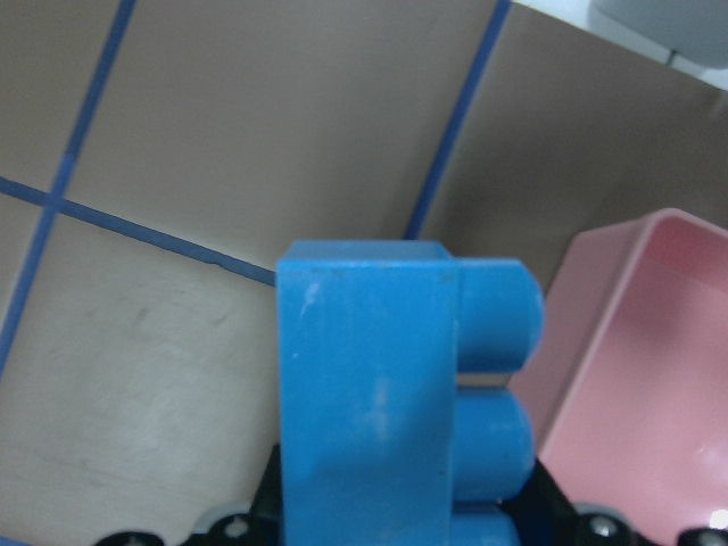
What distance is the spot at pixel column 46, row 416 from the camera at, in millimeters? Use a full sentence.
The camera sees the spot at pixel column 46, row 416 at a depth of 374 mm.
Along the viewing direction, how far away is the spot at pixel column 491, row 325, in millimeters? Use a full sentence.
Looking through the camera, the spot at pixel column 491, row 325 is about 116 mm away.
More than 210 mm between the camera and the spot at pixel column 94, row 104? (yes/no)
Yes.
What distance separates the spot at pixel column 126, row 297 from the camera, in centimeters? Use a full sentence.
The camera sees the spot at pixel column 126, row 297 at a depth of 37.2 cm.
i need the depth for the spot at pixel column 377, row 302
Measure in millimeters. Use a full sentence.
The spot at pixel column 377, row 302 appears at a camera distance of 109 mm.
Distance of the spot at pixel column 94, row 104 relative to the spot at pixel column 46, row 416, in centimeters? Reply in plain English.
Straight-line distance, the spot at pixel column 46, row 416 to the spot at pixel column 94, row 104: 22.3 cm.
